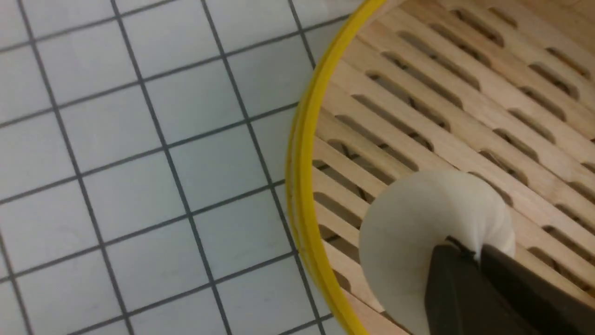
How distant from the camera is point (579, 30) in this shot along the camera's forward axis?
0.751ft

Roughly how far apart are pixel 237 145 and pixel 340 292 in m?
0.11

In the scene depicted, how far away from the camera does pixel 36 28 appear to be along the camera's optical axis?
23.6 centimetres

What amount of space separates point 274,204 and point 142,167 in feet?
0.25

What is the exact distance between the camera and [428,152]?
0.22 m

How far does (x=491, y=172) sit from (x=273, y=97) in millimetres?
127

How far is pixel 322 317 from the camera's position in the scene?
9.47 inches

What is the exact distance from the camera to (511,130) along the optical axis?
226 mm

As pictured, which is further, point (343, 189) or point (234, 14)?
point (234, 14)

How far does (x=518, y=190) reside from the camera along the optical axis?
0.22 meters

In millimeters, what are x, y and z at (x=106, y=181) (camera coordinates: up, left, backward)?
(-5, 108, -235)

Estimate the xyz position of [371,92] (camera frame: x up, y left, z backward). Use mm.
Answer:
(42, -37, -219)

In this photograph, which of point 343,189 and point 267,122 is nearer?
point 343,189

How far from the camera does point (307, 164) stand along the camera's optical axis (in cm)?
17.5

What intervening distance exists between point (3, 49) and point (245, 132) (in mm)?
141

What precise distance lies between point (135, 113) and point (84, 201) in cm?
5.6

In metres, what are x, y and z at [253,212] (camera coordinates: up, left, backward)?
(-0.023, 0.027, -0.241)

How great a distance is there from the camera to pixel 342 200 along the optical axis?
212 millimetres

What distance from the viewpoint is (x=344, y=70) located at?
0.22m

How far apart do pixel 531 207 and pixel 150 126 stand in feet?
0.70
